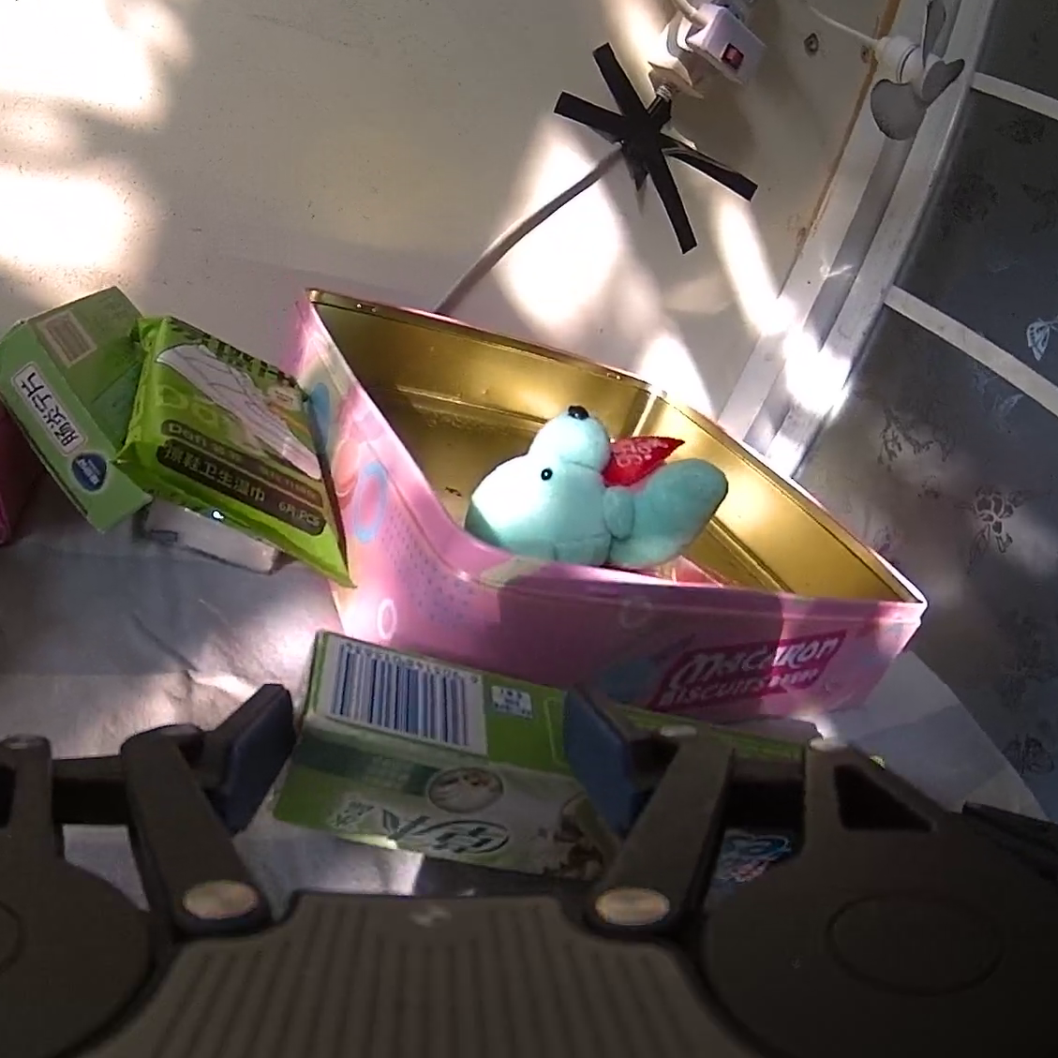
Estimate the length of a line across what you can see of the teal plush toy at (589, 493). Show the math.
True size ≈ 8.7 cm
Edges: (502, 463), (698, 532)
Size in the image = √((698 - 502)² + (532 - 463)²) = 208 px
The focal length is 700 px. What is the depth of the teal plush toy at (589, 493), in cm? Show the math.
Depth = focal length · true size / size in the image = 700 · 8.7 / 208 = 29.3 cm
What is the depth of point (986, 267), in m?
0.463
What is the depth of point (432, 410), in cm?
48.4
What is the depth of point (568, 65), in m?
0.415
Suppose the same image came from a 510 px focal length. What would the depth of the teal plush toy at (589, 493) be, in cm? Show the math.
Depth = focal length · true size / size in the image = 510 · 8.7 / 208 = 21.3 cm
